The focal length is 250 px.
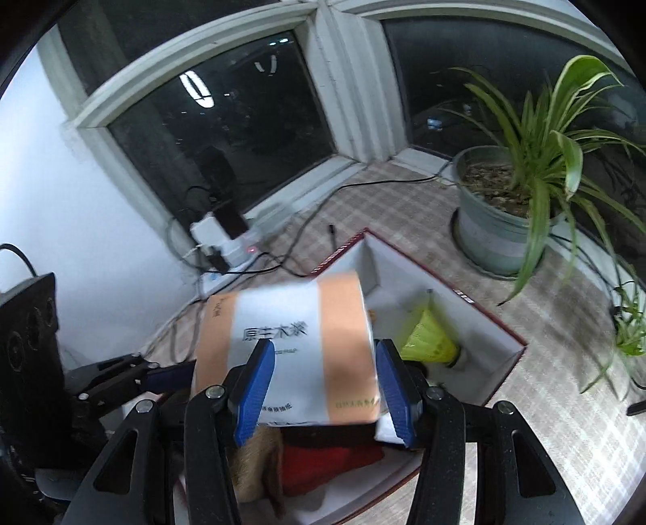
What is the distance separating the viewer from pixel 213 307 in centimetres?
15.5

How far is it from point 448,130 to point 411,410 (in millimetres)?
463

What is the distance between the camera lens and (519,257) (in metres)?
0.226

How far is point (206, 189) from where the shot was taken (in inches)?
15.44

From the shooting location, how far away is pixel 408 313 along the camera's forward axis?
0.939 feet

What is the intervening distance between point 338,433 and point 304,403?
9.8 centimetres

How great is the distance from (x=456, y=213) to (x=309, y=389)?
1.087ft

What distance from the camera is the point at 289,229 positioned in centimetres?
44.3

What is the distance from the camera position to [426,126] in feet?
1.263

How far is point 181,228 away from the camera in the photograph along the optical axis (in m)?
0.384

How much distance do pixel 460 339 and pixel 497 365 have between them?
4.9 cm

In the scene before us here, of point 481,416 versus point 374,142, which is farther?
point 374,142

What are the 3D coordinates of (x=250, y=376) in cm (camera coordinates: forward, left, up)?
(8.7, 2.8, -3.7)

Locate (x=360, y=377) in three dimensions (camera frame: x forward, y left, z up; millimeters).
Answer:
(113, -17, -47)

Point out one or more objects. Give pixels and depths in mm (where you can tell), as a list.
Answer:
- red cloth (327, 456): 174 mm
- soft tissue pack (299, 343): 128 mm
- potted spider plant (505, 210)

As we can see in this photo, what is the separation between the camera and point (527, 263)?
0.137m

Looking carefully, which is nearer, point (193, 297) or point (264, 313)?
point (264, 313)

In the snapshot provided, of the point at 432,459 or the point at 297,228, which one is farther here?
the point at 297,228
